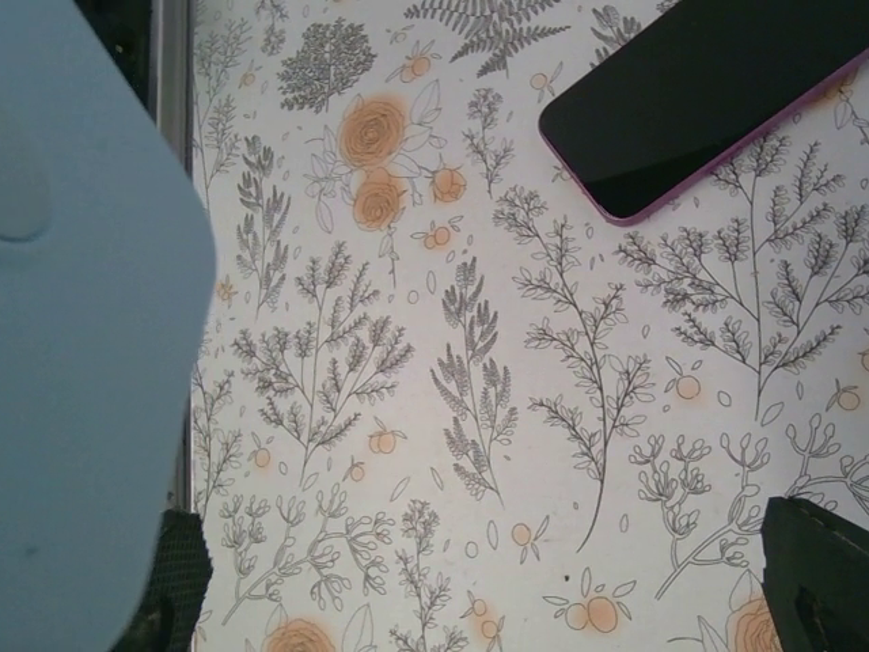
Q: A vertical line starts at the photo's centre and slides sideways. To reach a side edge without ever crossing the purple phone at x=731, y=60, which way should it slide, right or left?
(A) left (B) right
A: A
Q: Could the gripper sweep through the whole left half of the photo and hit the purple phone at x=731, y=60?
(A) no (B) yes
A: A
